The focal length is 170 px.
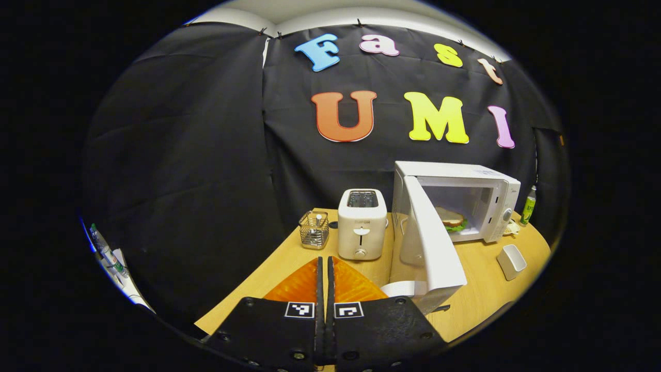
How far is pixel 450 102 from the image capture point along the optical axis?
1.903ft

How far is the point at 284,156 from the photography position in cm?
77.4

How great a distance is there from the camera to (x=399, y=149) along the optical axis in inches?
28.16

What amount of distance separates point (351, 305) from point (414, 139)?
32.10 inches

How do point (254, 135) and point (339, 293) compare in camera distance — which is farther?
point (254, 135)

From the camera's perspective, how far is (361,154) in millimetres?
741

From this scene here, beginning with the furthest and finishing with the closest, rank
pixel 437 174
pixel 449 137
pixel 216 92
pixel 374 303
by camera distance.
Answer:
pixel 449 137
pixel 216 92
pixel 437 174
pixel 374 303

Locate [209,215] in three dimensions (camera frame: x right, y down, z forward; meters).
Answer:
(-0.500, 0.129, 0.549)

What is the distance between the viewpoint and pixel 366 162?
746 millimetres

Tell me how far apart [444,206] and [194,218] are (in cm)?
96.9

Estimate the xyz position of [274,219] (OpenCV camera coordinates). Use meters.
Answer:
(-0.291, 0.190, 0.836)

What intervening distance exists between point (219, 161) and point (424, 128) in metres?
0.947

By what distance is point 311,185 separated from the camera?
811 millimetres

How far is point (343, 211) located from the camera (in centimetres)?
37.7

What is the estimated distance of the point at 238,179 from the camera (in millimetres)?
646

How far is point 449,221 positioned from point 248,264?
91.3 centimetres

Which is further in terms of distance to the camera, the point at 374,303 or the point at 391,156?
the point at 391,156

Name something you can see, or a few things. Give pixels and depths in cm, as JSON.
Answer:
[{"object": "sandwich", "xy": [450, 219], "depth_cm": 39.8}, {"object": "microwave oven", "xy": [465, 201], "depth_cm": 45.0}]
